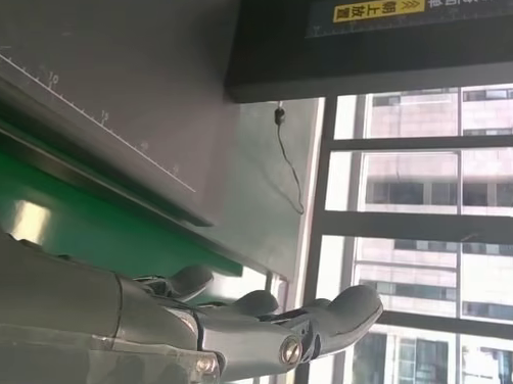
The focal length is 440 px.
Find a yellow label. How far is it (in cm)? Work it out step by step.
Location: (397, 5)
Endpoints: (333, 14), (425, 2)
Size in the image = sqrt((425 - 333)^2 + (14 - 2)^2) = 93 px
Real size: about 9.1 cm
Distance = focal length * real size / size in the image = 440 * 9.1 / 93 = 43.1 cm
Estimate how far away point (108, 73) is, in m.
0.324
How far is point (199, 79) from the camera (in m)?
0.438
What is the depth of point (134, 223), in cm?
44.5
